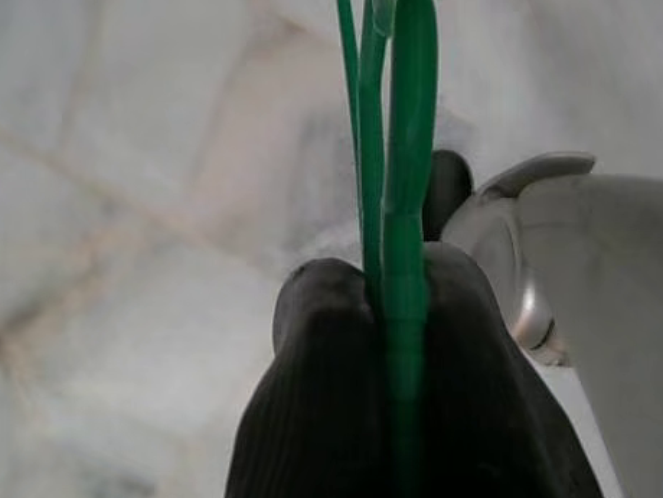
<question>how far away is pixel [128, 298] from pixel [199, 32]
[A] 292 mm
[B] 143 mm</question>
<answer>[A] 292 mm</answer>
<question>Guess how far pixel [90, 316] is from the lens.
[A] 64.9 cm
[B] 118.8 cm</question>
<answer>[A] 64.9 cm</answer>
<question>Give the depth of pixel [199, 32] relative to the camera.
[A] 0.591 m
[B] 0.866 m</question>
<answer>[A] 0.591 m</answer>
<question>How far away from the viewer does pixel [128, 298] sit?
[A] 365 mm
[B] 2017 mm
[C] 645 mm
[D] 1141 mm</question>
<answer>[C] 645 mm</answer>
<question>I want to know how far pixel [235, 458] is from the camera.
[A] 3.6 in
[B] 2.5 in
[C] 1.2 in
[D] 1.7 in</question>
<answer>[B] 2.5 in</answer>
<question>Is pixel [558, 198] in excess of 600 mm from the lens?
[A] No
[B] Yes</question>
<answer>[A] No</answer>
